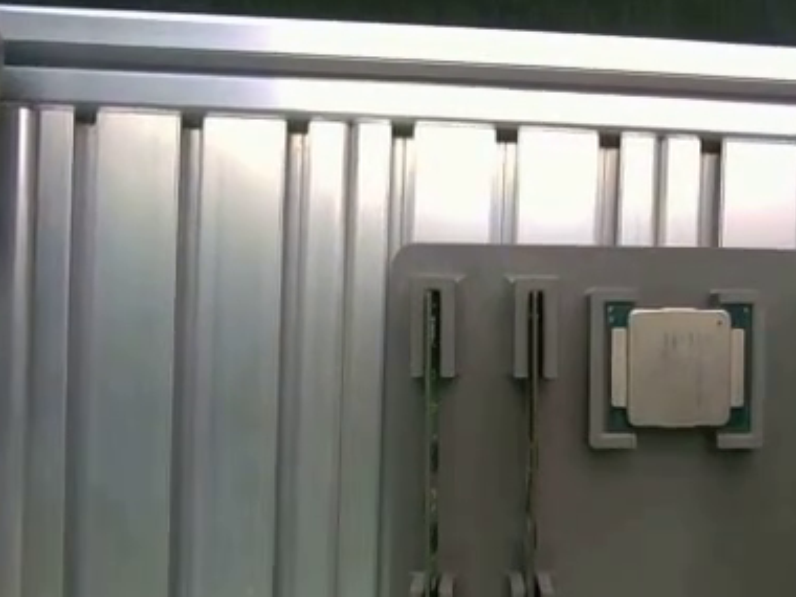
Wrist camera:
**Question:** The square silver processor chip at pixel (688, 352): how wide? Reply in plain English.
**Answer:** The estimated width of the square silver processor chip at pixel (688, 352) is 43 mm.

**Question:** Need depth of the square silver processor chip at pixel (688, 352) from the camera. Reply in plain English.
**Answer:** The depth at the square silver processor chip at pixel (688, 352) is 300 mm.

